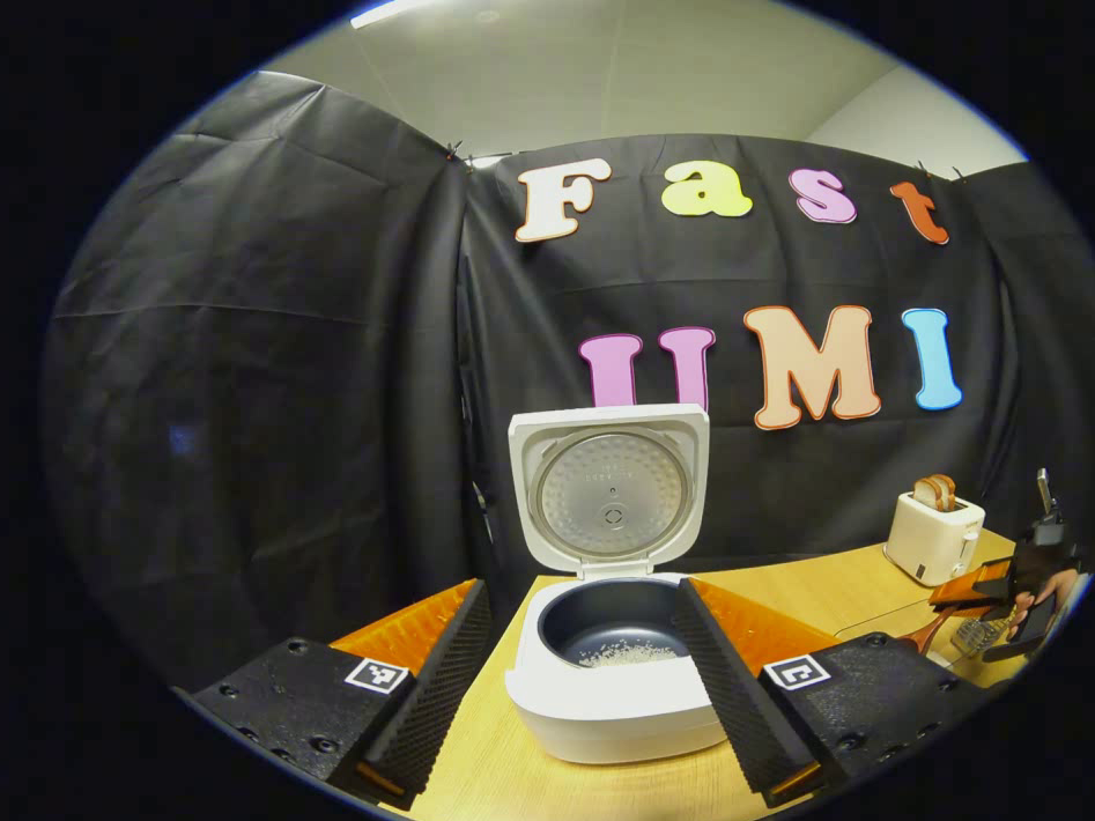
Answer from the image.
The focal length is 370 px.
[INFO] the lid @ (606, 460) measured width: 22.5 cm.
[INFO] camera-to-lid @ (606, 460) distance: 41.8 cm.
